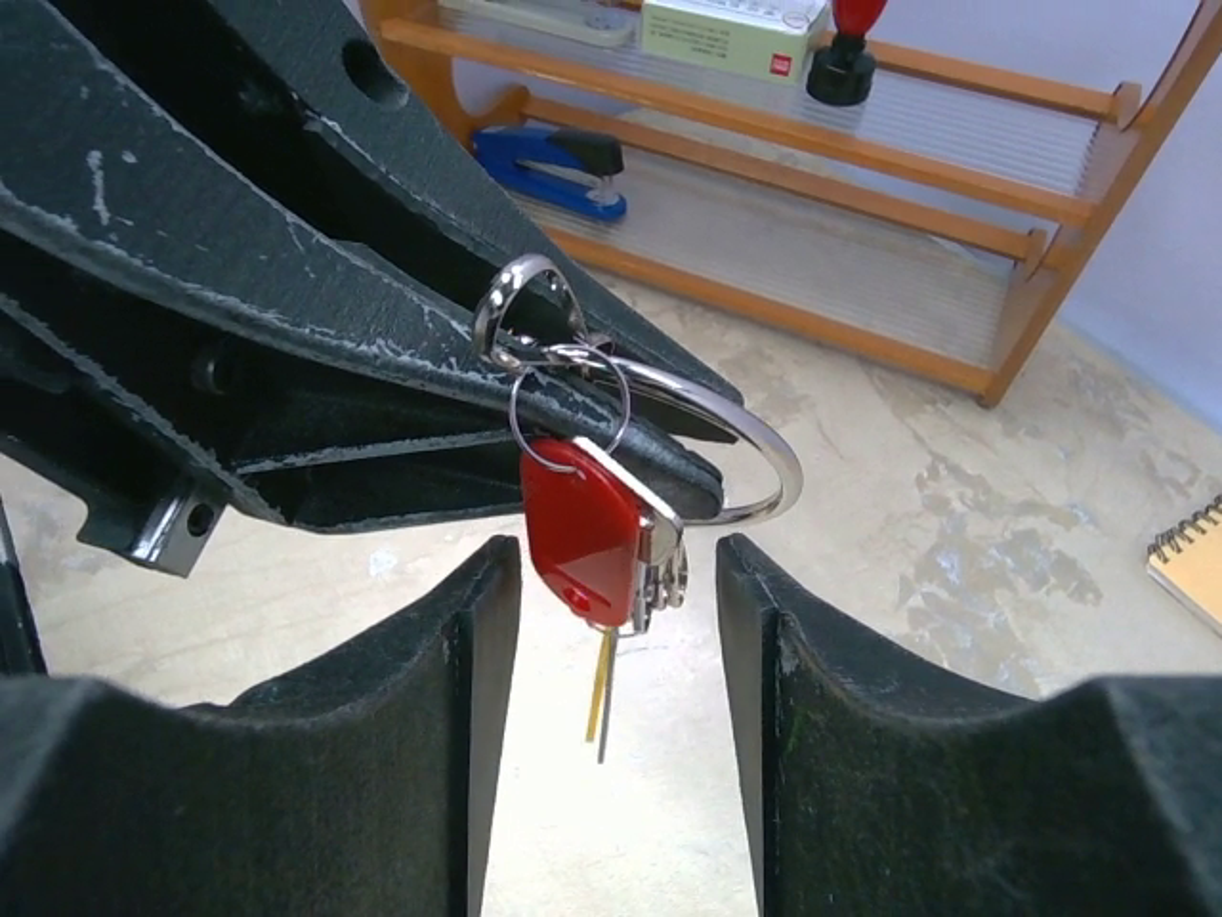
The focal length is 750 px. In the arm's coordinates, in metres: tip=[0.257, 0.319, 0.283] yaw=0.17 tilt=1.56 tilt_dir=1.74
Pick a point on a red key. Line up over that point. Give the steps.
Red key: at (583, 516)
Going straight down, the gripper lands at: (617, 548)
Offset right in the image ≈ -0.006 m
Offset up in the image ≈ -0.015 m, ignoring height (the point only appears above the landing spot because of the viewpoint)
Image right, in the arm's axes = (cos(yaw), sin(yaw)) = (cos(0.17), sin(0.17)) = (0.986, 0.169)
Image up, in the arm's axes = (-sin(yaw), cos(yaw)) = (-0.169, 0.986)
Move = offset right × image right + offset up × image up = -0.006 × (0.986, 0.169) + (-0.015) × (-0.169, 0.986) = (-0.003, -0.016) m
New position = tip + move = (0.257, 0.319) + (-0.003, -0.016) = (0.254, 0.303) m
Distance to move = √((-0.003)² + (-0.016)²) = 0.016 m
Lined up before the move (within 0.02 m)? 0.016 < 0.02, so yes
